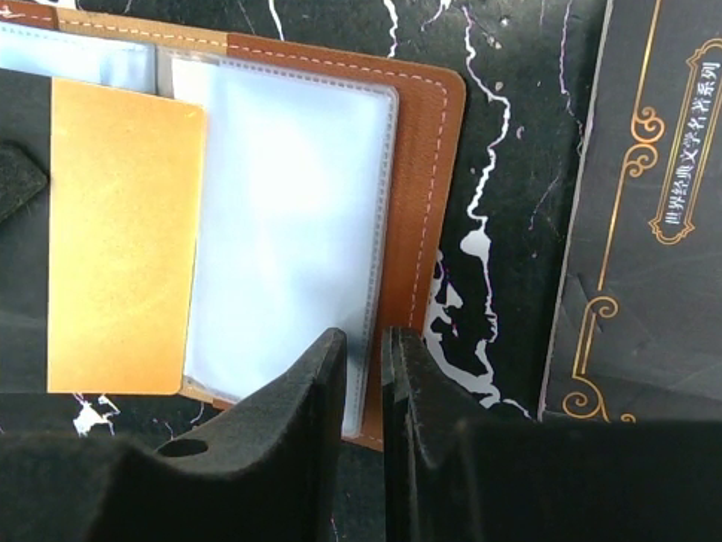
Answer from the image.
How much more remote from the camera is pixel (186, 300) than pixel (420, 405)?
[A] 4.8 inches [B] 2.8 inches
B
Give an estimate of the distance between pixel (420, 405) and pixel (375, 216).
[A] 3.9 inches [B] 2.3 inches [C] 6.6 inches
B
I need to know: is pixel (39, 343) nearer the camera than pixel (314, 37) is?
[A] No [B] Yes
A
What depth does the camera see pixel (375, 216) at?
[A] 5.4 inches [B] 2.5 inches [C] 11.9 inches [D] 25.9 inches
A
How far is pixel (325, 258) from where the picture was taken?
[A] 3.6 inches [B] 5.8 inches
B
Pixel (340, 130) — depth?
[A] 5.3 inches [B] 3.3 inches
A
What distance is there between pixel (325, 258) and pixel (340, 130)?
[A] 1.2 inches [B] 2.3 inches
A
